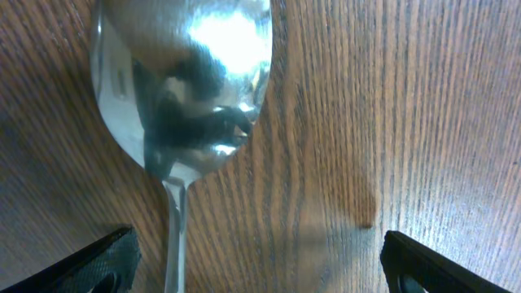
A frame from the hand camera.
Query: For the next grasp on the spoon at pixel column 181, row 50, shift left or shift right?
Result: Left.
